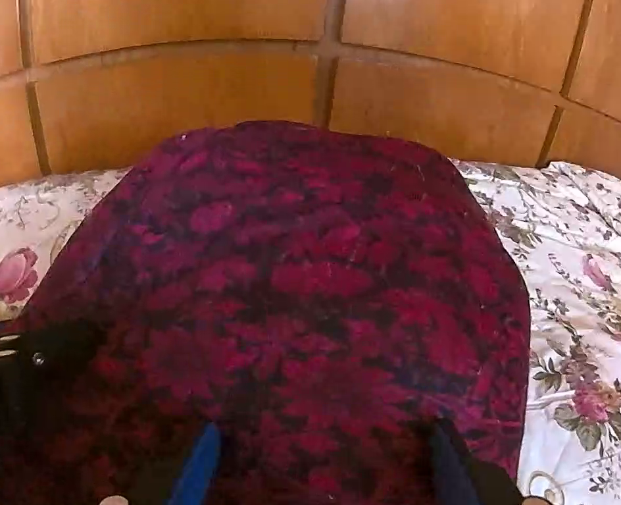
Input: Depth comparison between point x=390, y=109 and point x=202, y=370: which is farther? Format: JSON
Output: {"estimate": "point x=390, y=109"}
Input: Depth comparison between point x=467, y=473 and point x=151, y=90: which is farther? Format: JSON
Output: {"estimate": "point x=151, y=90"}
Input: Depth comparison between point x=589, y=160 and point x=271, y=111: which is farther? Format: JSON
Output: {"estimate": "point x=589, y=160"}
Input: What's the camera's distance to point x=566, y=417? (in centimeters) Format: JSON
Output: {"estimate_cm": 21.1}
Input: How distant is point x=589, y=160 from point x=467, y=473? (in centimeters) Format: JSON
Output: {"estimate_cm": 76.7}
